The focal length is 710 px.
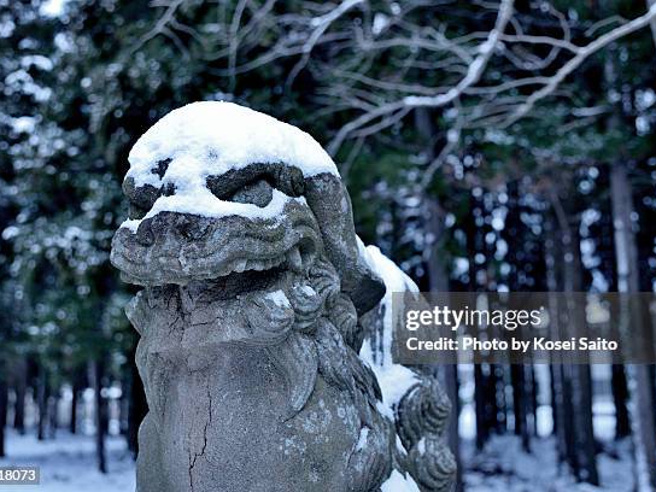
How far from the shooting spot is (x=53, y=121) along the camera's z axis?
9.46 m

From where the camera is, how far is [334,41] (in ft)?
32.2

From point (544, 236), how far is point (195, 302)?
12975 millimetres

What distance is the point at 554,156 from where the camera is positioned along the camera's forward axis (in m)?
8.77

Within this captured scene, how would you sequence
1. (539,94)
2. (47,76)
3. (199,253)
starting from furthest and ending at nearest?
1. (47,76)
2. (539,94)
3. (199,253)

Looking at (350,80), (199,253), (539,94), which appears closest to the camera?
(199,253)

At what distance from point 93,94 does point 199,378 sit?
23.2 feet

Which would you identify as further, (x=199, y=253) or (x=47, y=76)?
(x=47, y=76)

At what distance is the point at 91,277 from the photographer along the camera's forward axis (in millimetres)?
8514

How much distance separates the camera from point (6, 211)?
11.5 metres

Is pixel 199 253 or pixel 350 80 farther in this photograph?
pixel 350 80

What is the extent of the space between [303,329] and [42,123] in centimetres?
857

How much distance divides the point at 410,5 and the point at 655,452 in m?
5.90

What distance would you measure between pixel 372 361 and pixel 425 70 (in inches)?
294

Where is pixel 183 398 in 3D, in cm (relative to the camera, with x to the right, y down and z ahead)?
(-46, 48, 225)

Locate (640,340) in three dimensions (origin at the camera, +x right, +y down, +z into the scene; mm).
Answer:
(3662, 1108, 8341)

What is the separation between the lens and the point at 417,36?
23.1ft

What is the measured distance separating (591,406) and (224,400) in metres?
10.3

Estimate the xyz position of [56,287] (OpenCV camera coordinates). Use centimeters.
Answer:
(-397, 61, 1037)

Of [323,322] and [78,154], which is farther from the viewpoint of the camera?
[78,154]

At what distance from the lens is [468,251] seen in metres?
12.0

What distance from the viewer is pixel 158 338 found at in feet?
7.41

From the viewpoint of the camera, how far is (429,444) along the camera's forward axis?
289 cm
